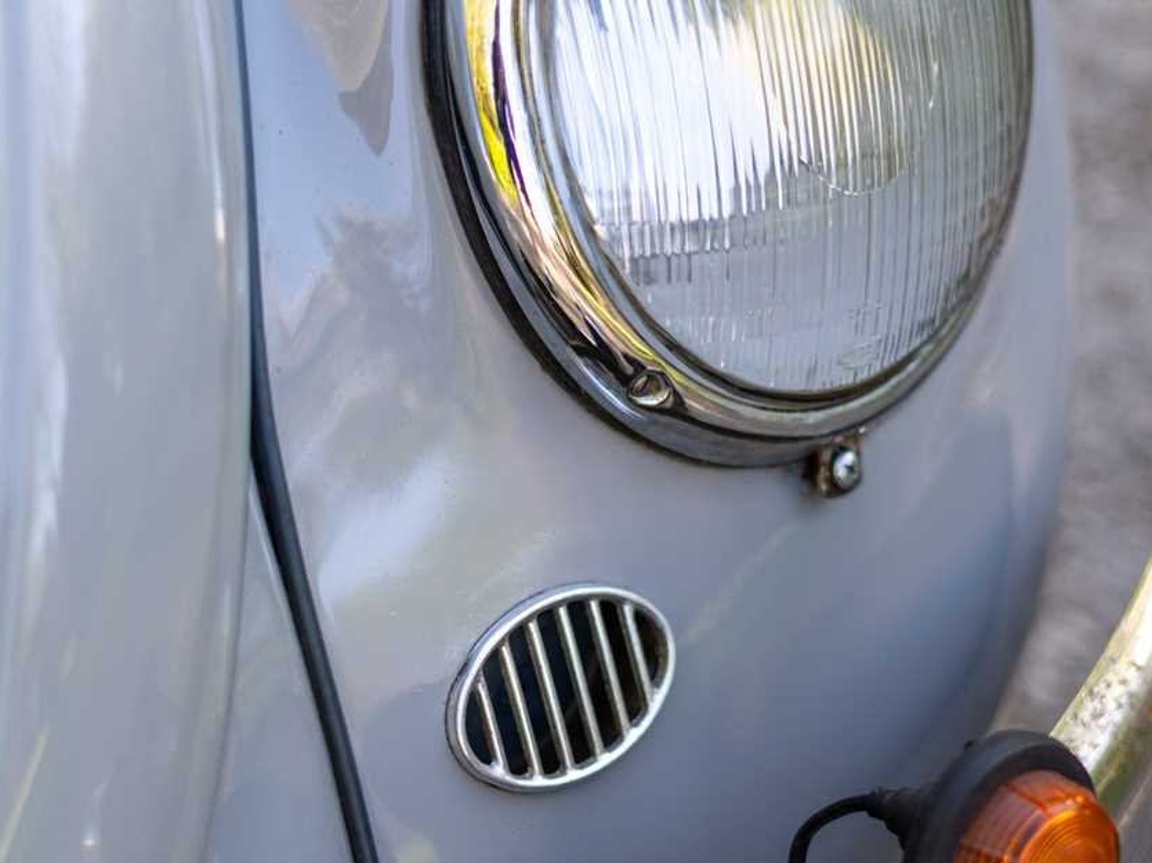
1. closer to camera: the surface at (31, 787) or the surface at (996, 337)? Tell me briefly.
I'd say the surface at (31, 787).
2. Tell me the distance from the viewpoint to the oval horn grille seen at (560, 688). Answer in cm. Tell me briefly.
The camera is 113.3 centimeters from the oval horn grille seen at (560, 688).
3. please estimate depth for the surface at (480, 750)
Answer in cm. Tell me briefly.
Somewhere near 111.0 centimeters.
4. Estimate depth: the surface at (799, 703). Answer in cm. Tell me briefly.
The surface at (799, 703) sits about 120.4 centimeters away.
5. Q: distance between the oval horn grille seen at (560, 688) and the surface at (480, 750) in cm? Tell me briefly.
Around 4.2 centimeters, point to point.
